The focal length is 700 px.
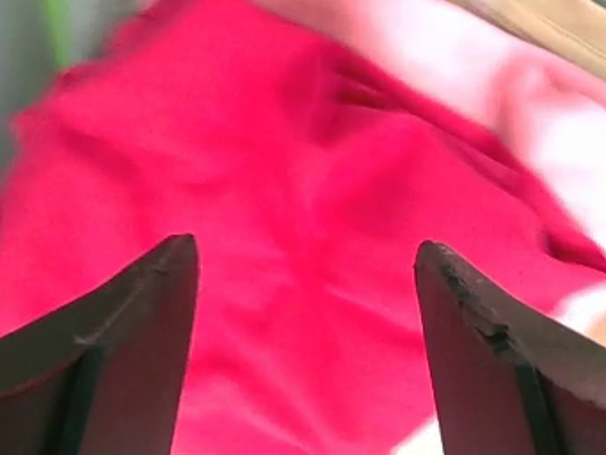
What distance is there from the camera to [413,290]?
0.22m

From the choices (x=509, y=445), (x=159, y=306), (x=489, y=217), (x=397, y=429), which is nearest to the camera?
(x=509, y=445)

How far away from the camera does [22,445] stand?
6.4 centimetres

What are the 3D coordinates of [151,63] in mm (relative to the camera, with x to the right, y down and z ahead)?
(-48, -52, 218)

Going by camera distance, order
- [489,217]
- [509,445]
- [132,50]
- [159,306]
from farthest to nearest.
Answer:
[132,50], [489,217], [159,306], [509,445]

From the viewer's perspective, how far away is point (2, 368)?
8.0 centimetres

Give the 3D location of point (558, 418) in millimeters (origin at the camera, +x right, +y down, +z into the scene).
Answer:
(25, 19, 69)

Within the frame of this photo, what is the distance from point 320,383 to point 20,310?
0.10 meters

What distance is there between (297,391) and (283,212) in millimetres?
65

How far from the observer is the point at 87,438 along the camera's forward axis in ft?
0.27

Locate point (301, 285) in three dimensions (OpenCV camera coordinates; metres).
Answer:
(-0.001, 0.019, 0.235)

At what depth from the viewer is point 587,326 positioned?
0.809 ft

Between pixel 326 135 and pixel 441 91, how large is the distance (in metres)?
0.04

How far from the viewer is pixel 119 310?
0.334ft

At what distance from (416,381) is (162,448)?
12.8 cm

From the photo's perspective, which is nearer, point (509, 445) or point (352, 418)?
point (509, 445)

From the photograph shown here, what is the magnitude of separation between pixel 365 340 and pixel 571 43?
0.12 meters

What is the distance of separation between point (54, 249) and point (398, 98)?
0.402 feet

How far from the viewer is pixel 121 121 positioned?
221 mm

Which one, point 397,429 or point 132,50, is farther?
point 397,429

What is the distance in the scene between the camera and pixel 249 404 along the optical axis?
0.811 feet

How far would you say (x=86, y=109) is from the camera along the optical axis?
22.1 centimetres

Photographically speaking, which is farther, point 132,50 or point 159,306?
point 132,50
